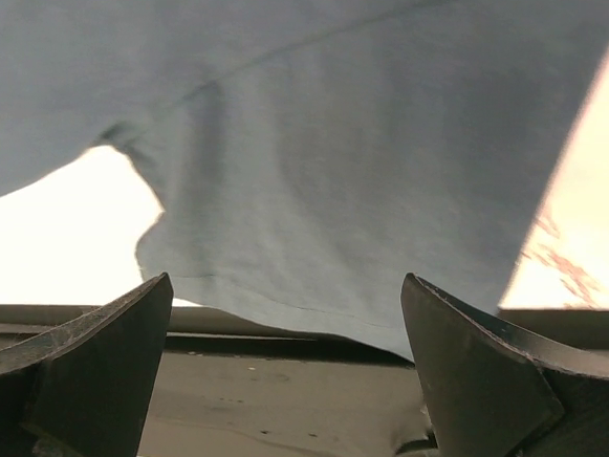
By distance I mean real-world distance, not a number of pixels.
[INFO] range pixel (155,323) to pixel (399,354): 146 millimetres
[INFO] pixel (155,323) depth: 130 millimetres
[INFO] measured depth of pixel (399,354): 228 millimetres
[INFO] range to pixel (278,9): 172 millimetres
[INFO] pixel (30,161) distance from viewpoint: 250 millimetres
